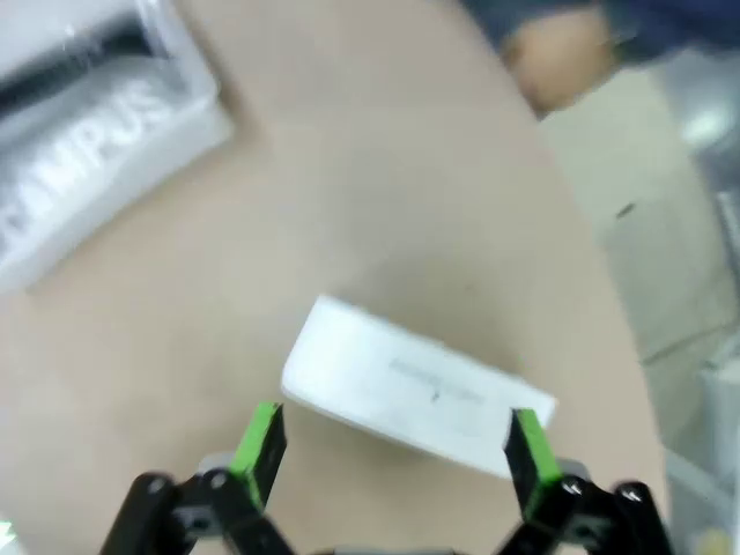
How far off is the spot at (259, 306) from whoever took this picture? Roughly is fine.
=> About 10 in.
The spot at (464, 421): more than 4 in from the lens or not? (Y/N)
=> Y.
So how far is the white box at (416, 387) from the spot at (125, 238)? Roughly is fine.
=> About 8 in.
please estimate depth for the white box at (416, 387)
Roughly is fine.
=> About 7 in.
